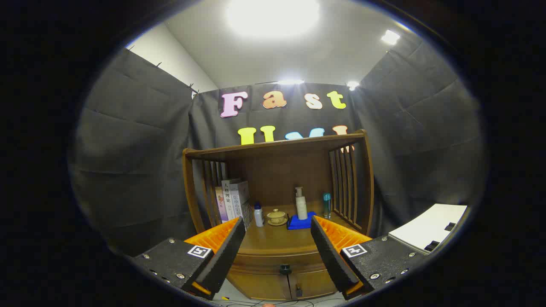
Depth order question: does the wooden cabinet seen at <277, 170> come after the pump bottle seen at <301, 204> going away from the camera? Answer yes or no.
Yes.

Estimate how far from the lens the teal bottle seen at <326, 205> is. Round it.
63 centimetres.

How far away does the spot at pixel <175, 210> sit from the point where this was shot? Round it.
77 centimetres.

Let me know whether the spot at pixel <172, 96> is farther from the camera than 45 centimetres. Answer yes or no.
Yes.

